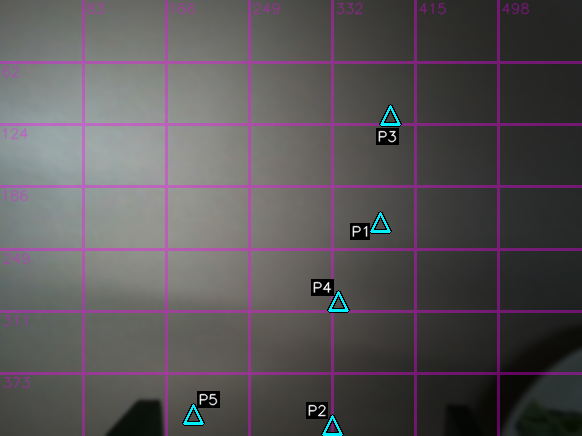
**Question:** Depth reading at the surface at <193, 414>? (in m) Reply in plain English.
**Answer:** Relative to the camera, the surface at <193, 414> sits at a depth of 0.303 meters.

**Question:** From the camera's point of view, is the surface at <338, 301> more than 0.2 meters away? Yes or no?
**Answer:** yes

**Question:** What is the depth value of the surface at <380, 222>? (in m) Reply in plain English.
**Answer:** The picture puts the surface at <380, 222> at a depth of 0.300 meters.

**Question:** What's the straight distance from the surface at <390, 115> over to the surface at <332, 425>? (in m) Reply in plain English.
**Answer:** The straight-line distance between the surface at <390, 115> and the surface at <332, 425> is 0.201 meters.

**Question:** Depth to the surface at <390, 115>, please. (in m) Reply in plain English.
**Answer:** The camera is separated from the surface at <390, 115> by 0.299 meters.

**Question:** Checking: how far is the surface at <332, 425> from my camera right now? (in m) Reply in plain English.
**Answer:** In camera coordinates, the surface at <332, 425> has a depth of 0.302 meters.

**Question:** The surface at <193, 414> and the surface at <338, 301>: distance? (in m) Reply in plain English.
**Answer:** A string stretched from the surface at <193, 414> to the surface at <338, 301> would measure 0.116 meters.

